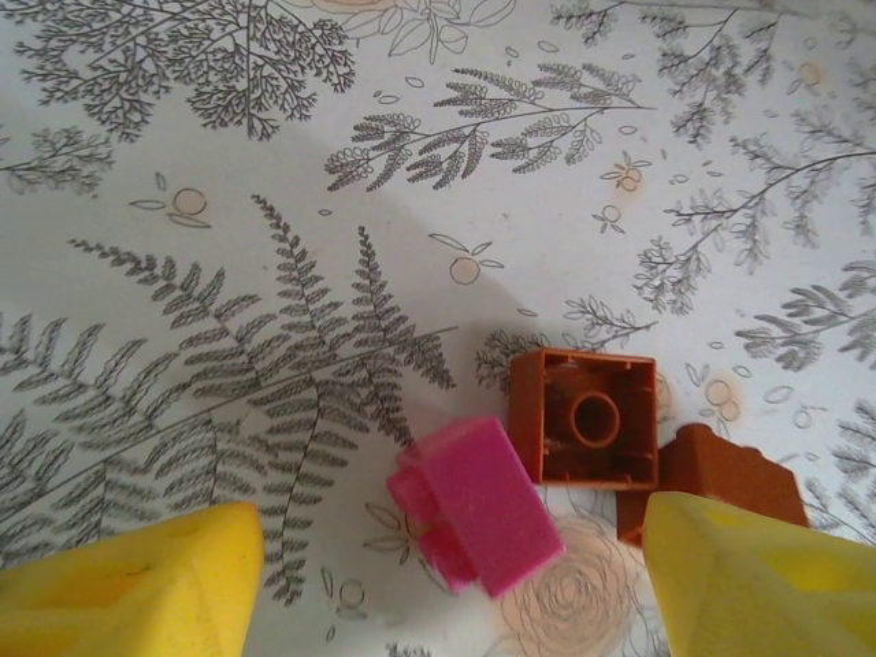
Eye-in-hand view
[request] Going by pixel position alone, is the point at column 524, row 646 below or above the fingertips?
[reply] below
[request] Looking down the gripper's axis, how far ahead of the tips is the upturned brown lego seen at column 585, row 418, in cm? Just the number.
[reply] 4.3
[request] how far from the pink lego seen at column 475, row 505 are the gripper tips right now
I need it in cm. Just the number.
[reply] 1.3
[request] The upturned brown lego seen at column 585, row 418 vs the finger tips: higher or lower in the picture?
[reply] higher
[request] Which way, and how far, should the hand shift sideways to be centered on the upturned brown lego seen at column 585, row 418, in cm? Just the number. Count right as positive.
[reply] 3.4
